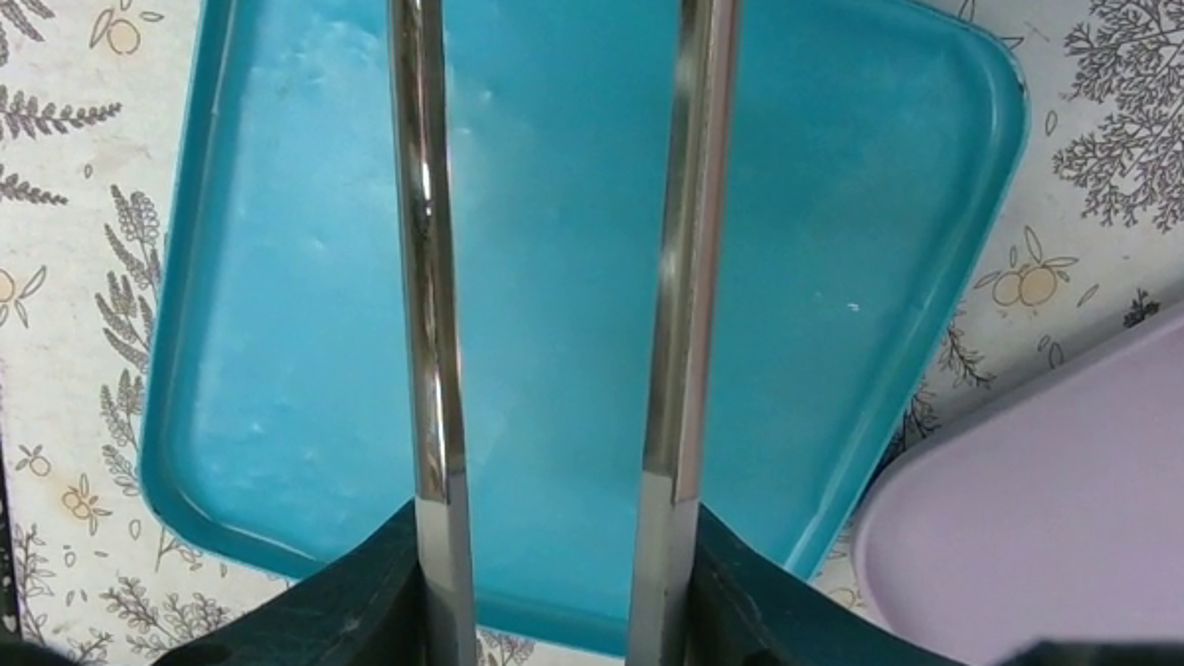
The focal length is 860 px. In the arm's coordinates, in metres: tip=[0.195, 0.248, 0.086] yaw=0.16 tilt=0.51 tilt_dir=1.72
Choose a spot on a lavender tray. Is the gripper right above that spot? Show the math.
Lavender tray: at (1127, 510)
Where the gripper would land: (557, 355)
Error right in the picture ≈ 0.162 m
Error up in the picture ≈ -0.048 m
Picture right, in the arm's axes = (cos(yaw), sin(yaw)) = (cos(0.16), sin(0.16)) = (0.987, 0.159)
Picture up, in the arm's axes = (-sin(yaw), cos(yaw)) = (-0.159, 0.987)
Move = error right × picture right + error up × picture up = 0.162 × (0.987, 0.159) + (-0.048) × (-0.159, 0.987) = (0.168, -0.022) m
Target = tip + move = (0.195, 0.248) + (0.168, -0.022) = (0.363, 0.226) m
Distance to move = √(0.168² + (-0.022)²) = 0.169 m
Lined up (within 0.02 m)? 0.169 ≥ 0.02, so no
